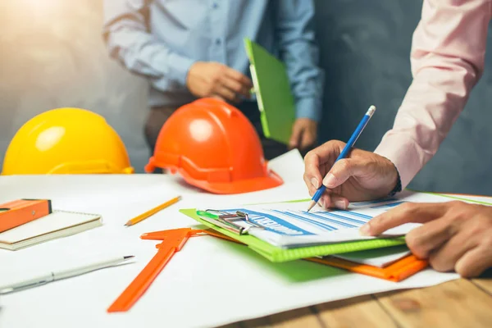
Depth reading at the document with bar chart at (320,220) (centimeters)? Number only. 78.6
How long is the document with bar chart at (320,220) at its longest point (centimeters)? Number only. 29.6
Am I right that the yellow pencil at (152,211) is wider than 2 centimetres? No.
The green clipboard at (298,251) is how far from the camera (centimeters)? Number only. 66.3
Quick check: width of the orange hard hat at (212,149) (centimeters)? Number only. 18.6
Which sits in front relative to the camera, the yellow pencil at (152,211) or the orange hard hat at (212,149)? yellow pencil
